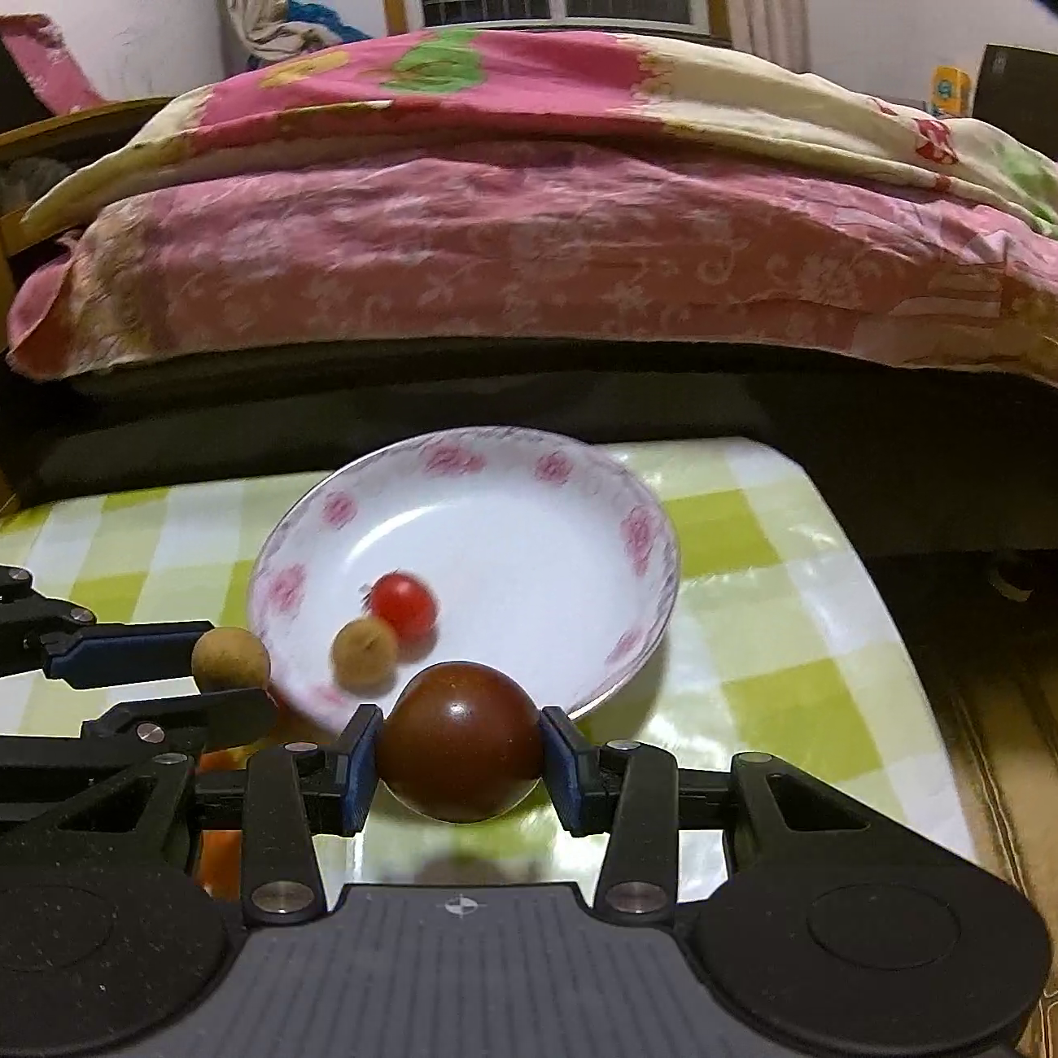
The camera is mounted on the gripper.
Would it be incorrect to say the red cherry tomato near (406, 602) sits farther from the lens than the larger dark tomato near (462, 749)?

no

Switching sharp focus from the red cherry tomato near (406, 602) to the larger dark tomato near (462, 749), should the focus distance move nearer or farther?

nearer

